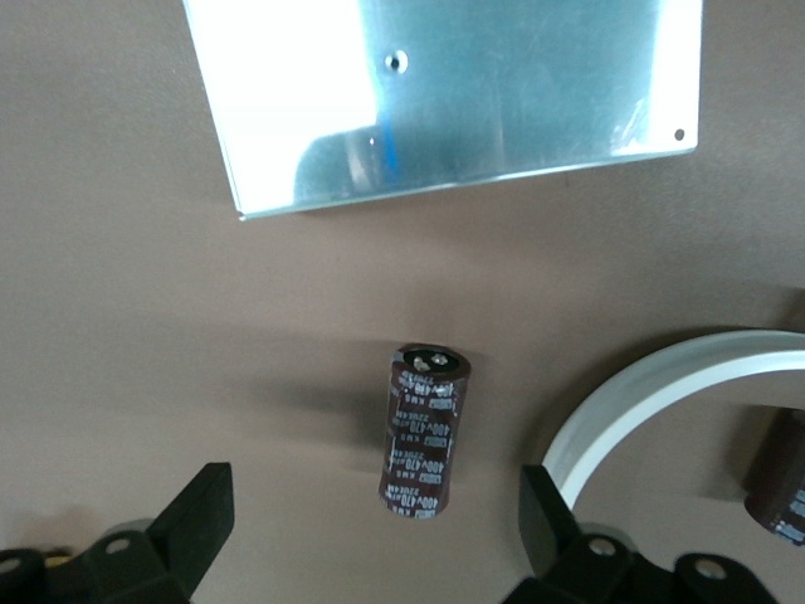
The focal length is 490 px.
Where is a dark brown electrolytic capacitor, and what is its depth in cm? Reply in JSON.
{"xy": [775, 485], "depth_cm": 19.6}
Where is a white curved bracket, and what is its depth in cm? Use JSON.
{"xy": [672, 374], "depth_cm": 17.8}
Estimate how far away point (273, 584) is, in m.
0.24
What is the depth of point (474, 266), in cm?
18.4
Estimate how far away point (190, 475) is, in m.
0.21
